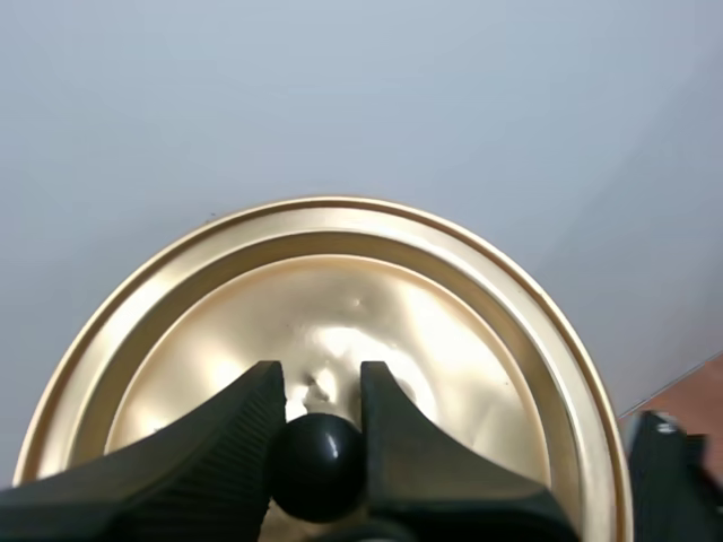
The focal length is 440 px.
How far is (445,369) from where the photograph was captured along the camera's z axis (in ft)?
0.470

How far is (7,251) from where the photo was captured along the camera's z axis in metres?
0.193

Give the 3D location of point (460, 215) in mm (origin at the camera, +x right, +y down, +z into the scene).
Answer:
(59, -36, 287)

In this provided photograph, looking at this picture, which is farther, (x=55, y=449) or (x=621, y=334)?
(x=621, y=334)

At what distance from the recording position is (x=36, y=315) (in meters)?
0.205

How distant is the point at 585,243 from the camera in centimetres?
36.8

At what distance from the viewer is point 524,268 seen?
0.344 meters

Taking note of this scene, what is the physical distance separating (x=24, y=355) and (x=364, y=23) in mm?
230

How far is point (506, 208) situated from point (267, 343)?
0.215 m

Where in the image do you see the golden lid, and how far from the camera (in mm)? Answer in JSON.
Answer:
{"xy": [339, 282], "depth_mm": 150}

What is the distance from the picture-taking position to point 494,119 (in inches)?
10.41

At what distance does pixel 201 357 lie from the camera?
143 mm

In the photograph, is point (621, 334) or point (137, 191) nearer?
point (137, 191)

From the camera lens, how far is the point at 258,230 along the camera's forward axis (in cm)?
14.6

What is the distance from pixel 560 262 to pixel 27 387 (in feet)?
1.201

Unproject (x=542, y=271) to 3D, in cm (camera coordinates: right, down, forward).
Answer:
(14.1, 0.1, 35.8)

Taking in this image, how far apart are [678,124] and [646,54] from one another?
8.2cm
